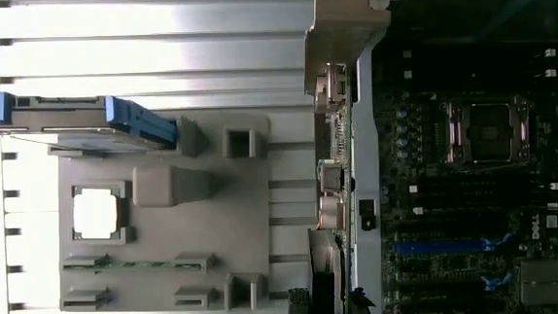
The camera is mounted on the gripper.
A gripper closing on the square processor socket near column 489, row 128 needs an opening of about 3.3 inches.
